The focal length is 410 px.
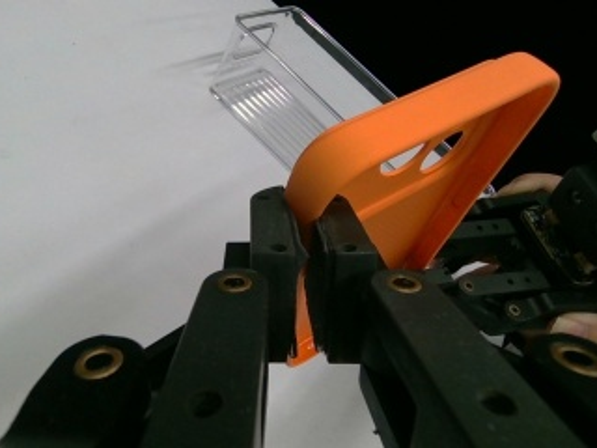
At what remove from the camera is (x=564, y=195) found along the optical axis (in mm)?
217

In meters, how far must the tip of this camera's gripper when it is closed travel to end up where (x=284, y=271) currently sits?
0.03

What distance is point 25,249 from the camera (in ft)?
0.71

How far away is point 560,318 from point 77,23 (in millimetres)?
406

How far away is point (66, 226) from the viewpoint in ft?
0.77

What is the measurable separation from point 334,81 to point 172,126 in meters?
0.25

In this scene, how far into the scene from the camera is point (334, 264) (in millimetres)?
81

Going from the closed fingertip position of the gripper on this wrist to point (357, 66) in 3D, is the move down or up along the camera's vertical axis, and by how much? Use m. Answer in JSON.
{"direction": "up", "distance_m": 0.151}

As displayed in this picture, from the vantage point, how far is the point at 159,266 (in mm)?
253

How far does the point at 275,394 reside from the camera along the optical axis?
0.806 ft

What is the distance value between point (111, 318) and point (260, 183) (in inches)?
6.51

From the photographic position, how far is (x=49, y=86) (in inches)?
11.24

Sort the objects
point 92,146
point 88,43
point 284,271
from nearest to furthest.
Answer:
1. point 284,271
2. point 92,146
3. point 88,43

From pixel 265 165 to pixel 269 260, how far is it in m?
0.28

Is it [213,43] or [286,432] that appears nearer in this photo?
[286,432]

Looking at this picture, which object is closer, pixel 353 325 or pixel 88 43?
pixel 353 325

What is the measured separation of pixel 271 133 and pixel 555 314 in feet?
0.88

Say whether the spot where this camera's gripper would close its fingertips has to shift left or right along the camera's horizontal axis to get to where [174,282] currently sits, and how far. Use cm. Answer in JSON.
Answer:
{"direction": "left", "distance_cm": 8.1}

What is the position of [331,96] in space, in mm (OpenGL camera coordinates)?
(38, 150, -480)

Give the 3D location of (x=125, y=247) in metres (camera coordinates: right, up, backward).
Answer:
(-0.109, -0.015, -0.249)

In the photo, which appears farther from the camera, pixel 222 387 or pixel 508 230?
pixel 508 230

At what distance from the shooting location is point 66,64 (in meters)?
0.30

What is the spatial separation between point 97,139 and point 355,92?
13.19 inches

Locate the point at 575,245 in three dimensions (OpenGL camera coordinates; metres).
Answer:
(0.140, -0.011, -0.214)

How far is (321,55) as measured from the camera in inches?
20.80

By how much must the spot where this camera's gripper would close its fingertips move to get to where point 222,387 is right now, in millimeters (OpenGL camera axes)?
(-12, -19, 60)

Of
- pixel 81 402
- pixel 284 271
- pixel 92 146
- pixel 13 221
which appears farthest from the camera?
pixel 92 146
